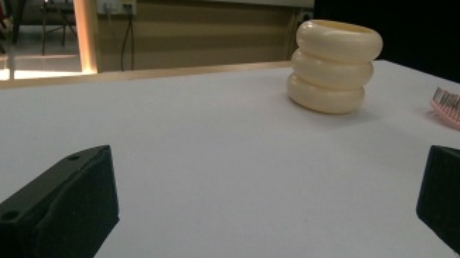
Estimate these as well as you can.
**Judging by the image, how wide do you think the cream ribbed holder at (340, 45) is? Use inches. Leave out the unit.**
4

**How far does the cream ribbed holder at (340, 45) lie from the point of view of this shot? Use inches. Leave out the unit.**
13

